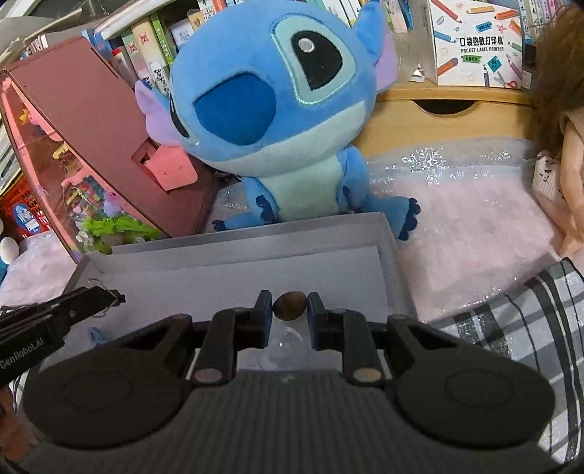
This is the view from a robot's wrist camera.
The z-distance from the camera to the small brown stone at 289,305 is 0.17m.
The camera depth at the spot at 166,37 is 0.22m.
From the viewpoint of this photo, the plaid cloth at 511,328 is 0.12m away.
The spot at 140,156 sits 0.21m from the camera.
The distance from the small brown stone at 289,305 to the spot at 166,37 is 0.30m.
From the camera's viewpoint, the closer of the spot at 157,197 and the spot at 350,125 is the spot at 350,125.
